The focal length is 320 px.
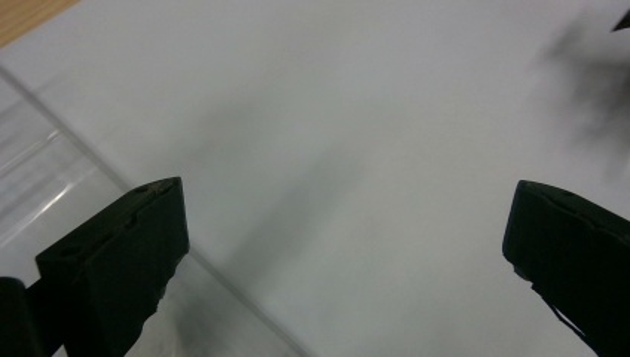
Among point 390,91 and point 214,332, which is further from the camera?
point 390,91

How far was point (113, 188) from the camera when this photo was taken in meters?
0.221

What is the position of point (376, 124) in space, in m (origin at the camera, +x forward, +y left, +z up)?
(0.272, -0.052, 0.046)

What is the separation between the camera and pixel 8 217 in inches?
8.07

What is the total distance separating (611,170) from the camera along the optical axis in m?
0.302

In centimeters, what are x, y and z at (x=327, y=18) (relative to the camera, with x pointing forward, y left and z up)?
(29.7, -1.1, 14.8)

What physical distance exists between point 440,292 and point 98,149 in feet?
0.882

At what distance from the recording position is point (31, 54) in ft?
0.785

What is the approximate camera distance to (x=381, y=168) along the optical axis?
26.1cm

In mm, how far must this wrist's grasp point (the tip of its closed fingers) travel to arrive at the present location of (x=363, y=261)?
136

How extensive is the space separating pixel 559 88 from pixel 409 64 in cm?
16.1

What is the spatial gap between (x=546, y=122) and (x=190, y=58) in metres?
0.328

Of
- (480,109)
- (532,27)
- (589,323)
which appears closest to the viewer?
(589,323)

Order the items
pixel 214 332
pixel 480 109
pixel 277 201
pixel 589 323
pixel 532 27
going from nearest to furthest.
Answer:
pixel 589 323
pixel 214 332
pixel 277 201
pixel 480 109
pixel 532 27

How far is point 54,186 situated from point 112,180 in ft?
0.117

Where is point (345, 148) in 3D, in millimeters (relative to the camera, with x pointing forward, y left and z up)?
(261, -24, 25)

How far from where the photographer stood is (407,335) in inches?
8.91

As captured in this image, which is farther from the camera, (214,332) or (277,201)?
(277,201)

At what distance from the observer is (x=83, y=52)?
9.71 inches

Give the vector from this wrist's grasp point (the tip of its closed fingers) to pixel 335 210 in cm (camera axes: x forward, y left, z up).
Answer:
(13.0, -0.5, -1.6)

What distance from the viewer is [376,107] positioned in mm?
277

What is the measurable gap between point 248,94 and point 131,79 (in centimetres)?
8.9

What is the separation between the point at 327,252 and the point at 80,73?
0.748 ft

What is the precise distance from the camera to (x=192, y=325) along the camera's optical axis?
205 mm

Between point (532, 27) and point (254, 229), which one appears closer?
point (254, 229)

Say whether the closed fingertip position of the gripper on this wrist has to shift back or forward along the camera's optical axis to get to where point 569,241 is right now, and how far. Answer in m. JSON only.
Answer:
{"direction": "back", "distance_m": 0.044}

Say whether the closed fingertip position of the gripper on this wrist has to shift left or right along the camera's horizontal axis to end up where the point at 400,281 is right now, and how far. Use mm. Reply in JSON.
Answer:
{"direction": "right", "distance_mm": 53}
